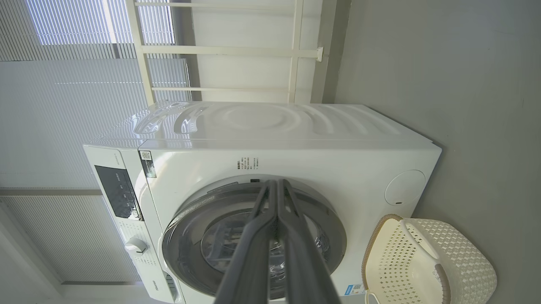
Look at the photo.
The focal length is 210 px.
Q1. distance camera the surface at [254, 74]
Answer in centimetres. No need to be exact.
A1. 111 centimetres

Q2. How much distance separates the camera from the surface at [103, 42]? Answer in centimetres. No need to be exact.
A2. 103 centimetres

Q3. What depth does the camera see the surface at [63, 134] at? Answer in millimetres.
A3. 1212 millimetres

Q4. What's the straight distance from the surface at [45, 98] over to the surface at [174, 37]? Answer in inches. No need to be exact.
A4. 33 inches

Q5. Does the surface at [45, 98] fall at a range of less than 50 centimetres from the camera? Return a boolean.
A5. False

